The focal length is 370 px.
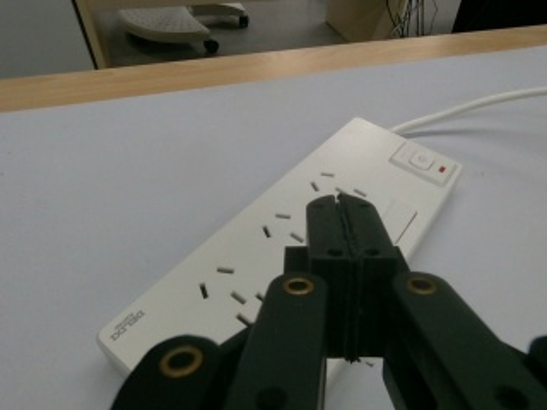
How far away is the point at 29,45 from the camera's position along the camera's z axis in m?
1.13

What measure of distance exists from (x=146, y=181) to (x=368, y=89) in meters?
0.22

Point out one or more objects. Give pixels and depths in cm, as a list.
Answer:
- power strip (248,251): 18.4 cm

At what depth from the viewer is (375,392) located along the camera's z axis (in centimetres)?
16.3

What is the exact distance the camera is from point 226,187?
0.25 metres

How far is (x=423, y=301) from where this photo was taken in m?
0.07

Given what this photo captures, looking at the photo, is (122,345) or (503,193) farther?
(503,193)

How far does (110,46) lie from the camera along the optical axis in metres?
1.64

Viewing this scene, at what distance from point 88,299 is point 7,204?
0.09 meters

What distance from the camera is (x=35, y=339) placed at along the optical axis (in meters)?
0.18

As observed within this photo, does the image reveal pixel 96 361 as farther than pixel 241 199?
No

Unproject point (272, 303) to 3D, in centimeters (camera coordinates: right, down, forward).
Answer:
(0.0, 1.8, 6.8)

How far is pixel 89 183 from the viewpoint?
24.6 centimetres

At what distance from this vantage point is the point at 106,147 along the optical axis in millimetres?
272

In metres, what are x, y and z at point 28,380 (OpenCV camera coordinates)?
(-0.104, 0.075, 0.165)

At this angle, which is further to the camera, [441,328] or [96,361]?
[96,361]
